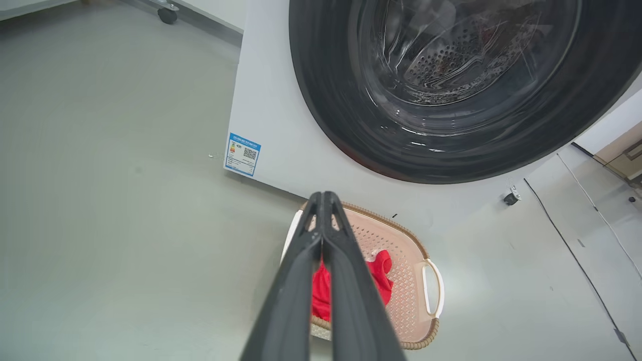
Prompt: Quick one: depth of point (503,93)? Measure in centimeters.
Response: It's roughly 40.4 centimeters from the lens.

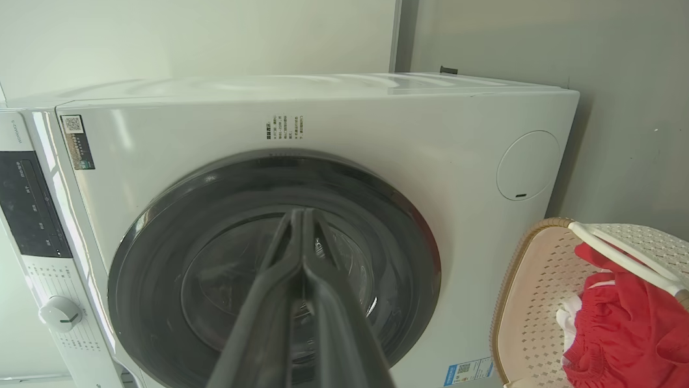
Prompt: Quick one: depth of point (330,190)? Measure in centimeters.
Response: It's roughly 42.4 centimeters from the lens.

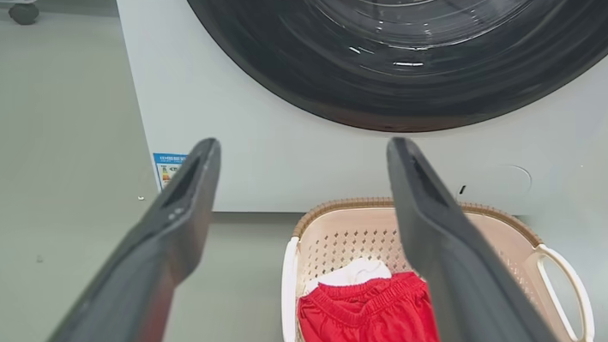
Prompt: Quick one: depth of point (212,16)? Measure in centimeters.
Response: It's roughly 40.1 centimeters from the lens.

